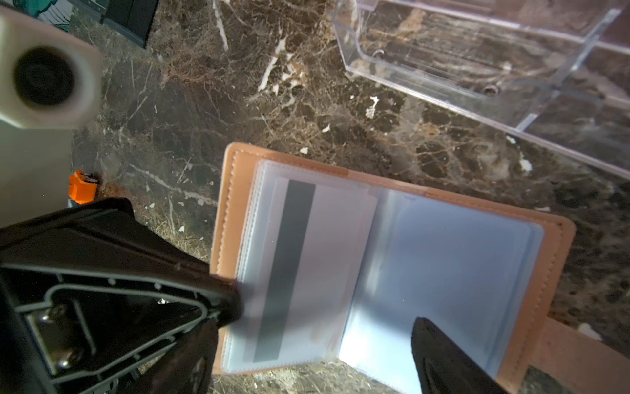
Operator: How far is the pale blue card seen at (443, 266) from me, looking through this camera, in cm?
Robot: It's roughly 10.8 centimetres from the lens.
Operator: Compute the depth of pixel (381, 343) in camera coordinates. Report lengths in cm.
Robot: It's roughly 11.9 centimetres from the lens.
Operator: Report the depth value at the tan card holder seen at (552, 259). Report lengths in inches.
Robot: 3.8 inches or so.
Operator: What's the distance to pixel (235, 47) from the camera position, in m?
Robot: 0.186 metres from the camera.
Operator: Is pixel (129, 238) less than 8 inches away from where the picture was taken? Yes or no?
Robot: yes
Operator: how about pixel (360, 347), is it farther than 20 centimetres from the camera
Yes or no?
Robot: no
